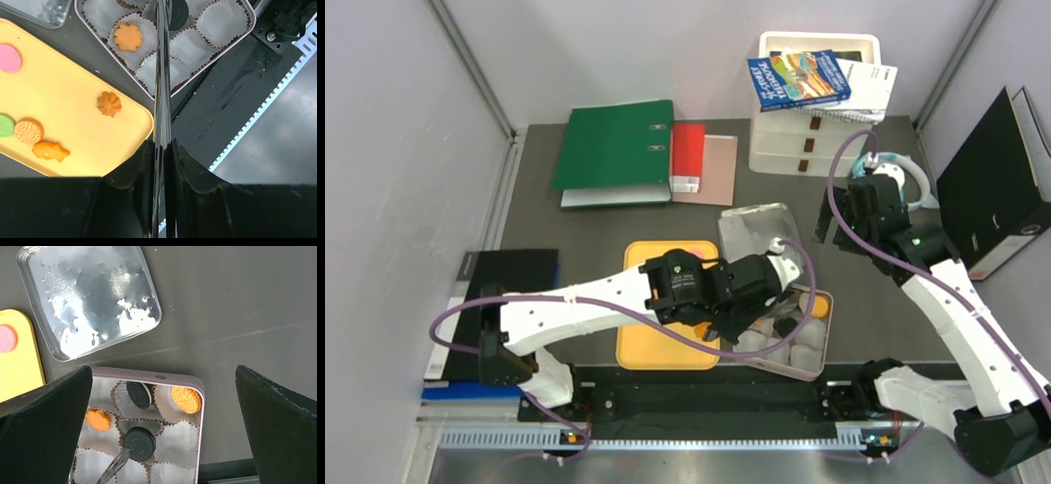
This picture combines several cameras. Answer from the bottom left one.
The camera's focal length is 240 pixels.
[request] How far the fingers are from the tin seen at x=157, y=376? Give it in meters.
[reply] About 0.192m
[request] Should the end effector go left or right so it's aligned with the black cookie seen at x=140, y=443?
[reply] Left
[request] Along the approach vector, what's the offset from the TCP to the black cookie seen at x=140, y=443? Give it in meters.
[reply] About 0.019m
